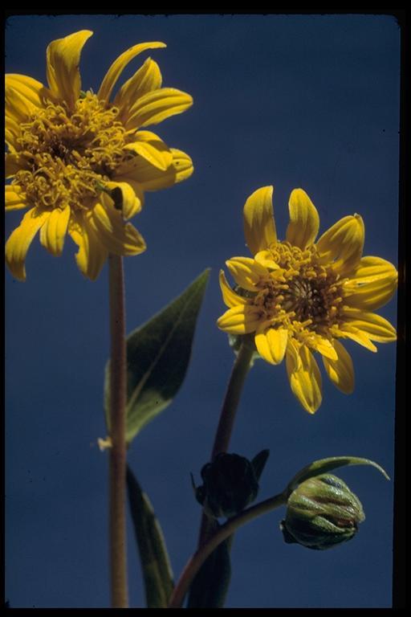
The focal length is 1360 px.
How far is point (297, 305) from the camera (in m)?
0.37
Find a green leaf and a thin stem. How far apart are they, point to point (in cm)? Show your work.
Green leaf: pixel (159, 358), depth ≈ 39.5 cm
Thin stem: pixel (118, 435), depth ≈ 36.3 cm
Gap across the image ≈ 2.2 cm
Depth gap = 39.5 - 36.3 = 3.2 cm
Total distance = √(gap across the image² + depth gap²) = √(2.2² + 3.2²) = 3.9 cm
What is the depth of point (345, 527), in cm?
34.6
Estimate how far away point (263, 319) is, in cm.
35.8
